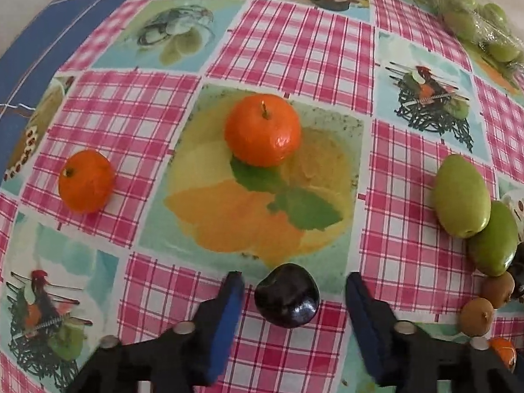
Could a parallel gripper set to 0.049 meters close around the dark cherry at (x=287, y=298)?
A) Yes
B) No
A

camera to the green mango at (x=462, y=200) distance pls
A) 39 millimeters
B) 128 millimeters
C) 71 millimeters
B

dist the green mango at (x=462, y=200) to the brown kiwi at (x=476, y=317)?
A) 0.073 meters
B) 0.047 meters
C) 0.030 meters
A

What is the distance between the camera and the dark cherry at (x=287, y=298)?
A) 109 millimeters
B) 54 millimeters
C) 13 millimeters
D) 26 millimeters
A

